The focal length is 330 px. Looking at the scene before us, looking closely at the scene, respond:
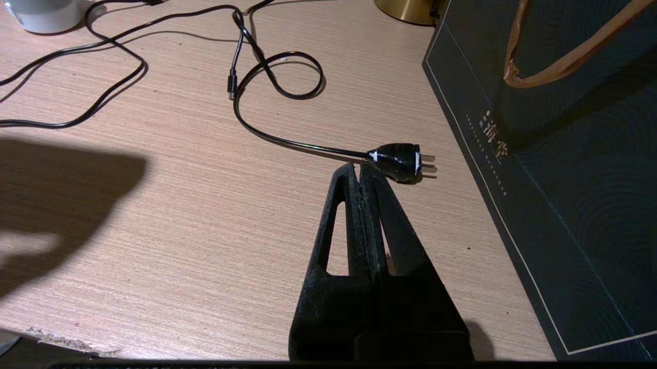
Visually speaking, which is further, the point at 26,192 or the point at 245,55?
the point at 245,55

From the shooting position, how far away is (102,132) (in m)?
0.286

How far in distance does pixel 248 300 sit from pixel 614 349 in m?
0.213

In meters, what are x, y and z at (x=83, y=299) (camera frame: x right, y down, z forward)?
(-0.156, 0.073, 0.211)

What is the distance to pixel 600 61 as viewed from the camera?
17.7cm

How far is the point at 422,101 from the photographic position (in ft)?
1.106

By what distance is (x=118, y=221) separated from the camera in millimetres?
242

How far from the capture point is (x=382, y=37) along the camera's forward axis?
396 millimetres

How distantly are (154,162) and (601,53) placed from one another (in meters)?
0.310

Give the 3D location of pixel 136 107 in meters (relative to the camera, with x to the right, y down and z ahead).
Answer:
(-0.176, -0.072, 0.304)

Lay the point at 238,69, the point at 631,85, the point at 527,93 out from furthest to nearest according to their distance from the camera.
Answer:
the point at 238,69
the point at 527,93
the point at 631,85

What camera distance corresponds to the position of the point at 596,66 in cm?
17.9

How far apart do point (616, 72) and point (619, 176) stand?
5.4 centimetres

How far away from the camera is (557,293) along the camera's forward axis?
0.212m

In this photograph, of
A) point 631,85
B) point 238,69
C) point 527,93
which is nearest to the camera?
point 631,85

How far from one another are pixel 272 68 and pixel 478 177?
23.2 cm

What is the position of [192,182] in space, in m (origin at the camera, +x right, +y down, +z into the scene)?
(-0.108, -0.002, 0.264)

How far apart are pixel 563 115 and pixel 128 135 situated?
329 millimetres

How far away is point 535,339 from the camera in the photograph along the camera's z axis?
220 millimetres

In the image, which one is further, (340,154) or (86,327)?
(340,154)

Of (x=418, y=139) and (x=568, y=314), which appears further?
(x=418, y=139)

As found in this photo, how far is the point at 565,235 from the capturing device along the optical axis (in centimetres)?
20.5

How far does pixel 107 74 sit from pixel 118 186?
14.4 cm
